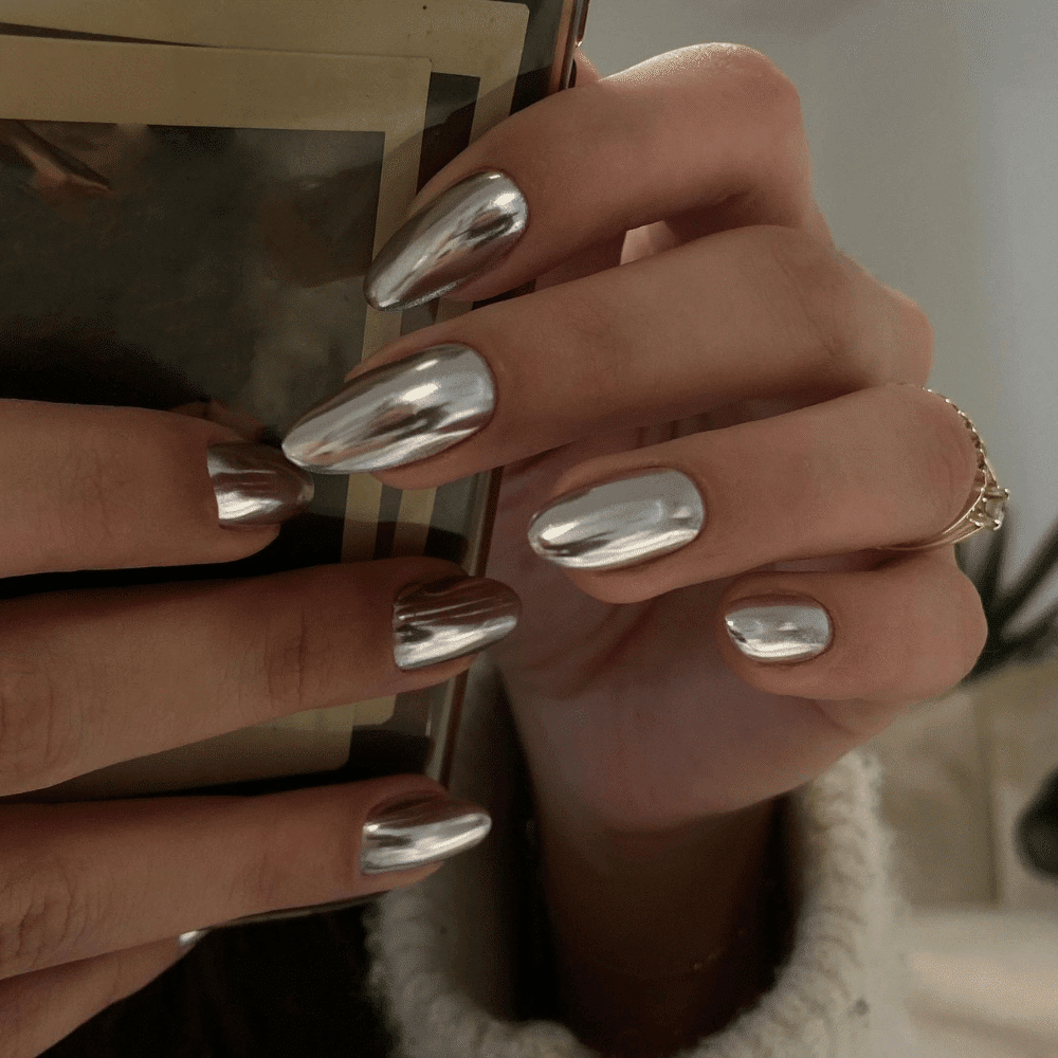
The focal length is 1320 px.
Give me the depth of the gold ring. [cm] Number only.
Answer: 13.3
